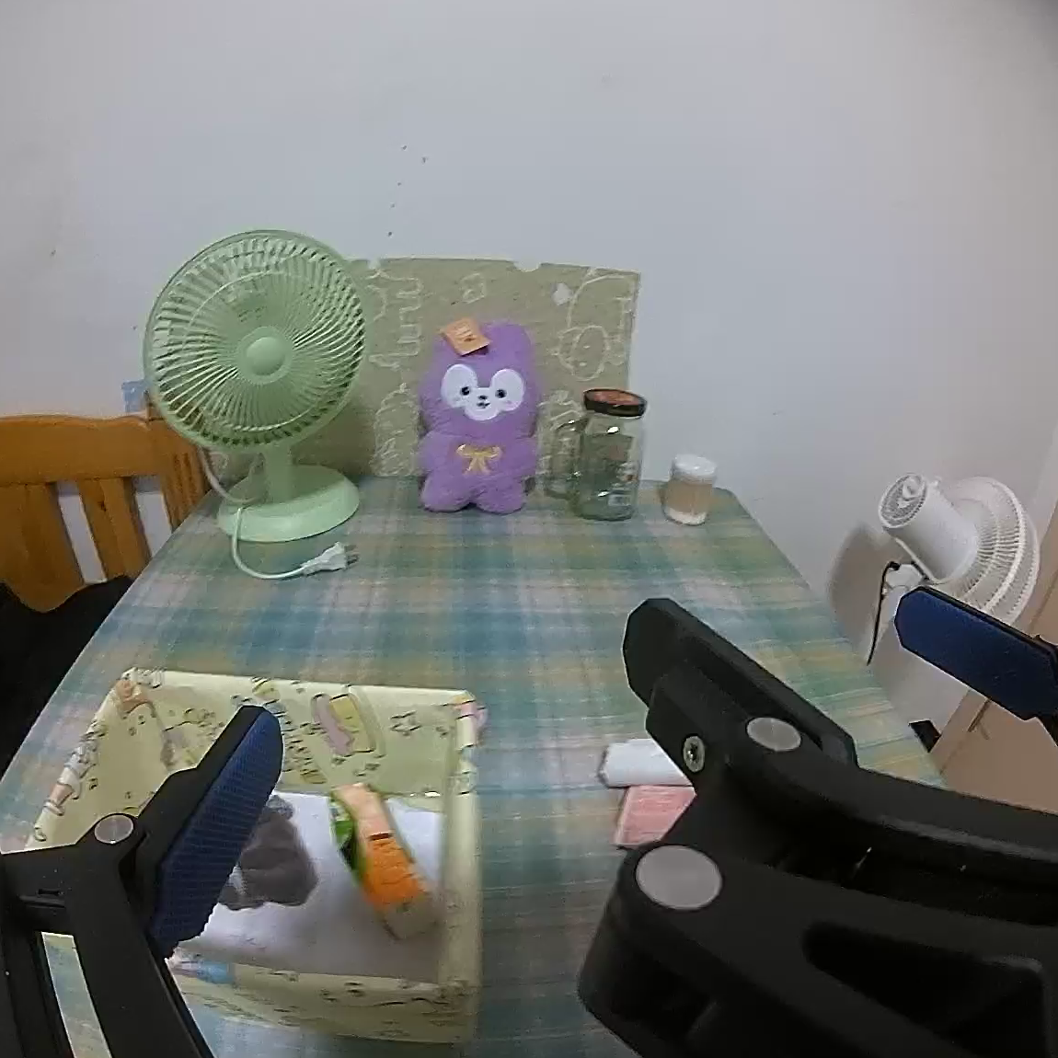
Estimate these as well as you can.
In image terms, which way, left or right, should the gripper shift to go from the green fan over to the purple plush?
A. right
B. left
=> A. right
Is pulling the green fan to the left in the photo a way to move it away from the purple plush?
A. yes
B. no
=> A. yes
